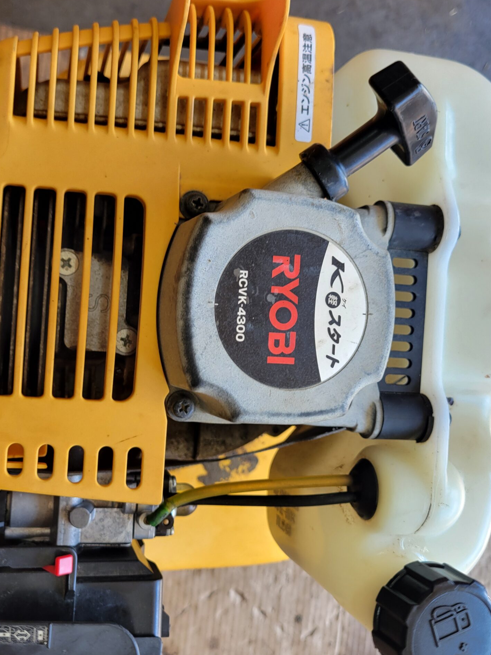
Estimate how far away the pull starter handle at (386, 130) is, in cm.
28.2
